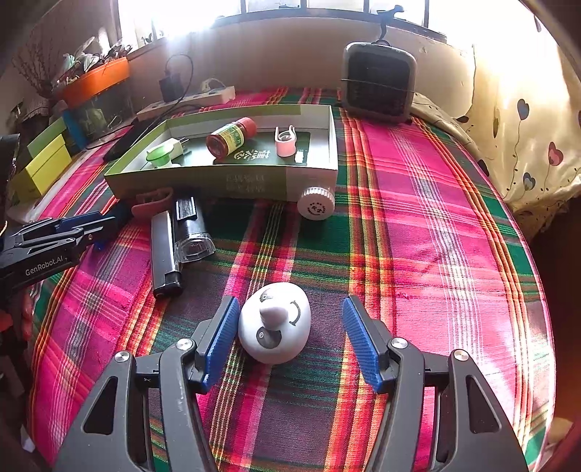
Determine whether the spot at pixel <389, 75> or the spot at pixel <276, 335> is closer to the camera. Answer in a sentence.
It's the spot at pixel <276, 335>.

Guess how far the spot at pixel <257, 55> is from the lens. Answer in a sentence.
I'd estimate 38.5 cm.

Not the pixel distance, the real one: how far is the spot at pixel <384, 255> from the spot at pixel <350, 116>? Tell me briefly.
roughly 27.3 cm

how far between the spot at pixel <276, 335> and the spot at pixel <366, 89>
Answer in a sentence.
It's about 35.2 cm.

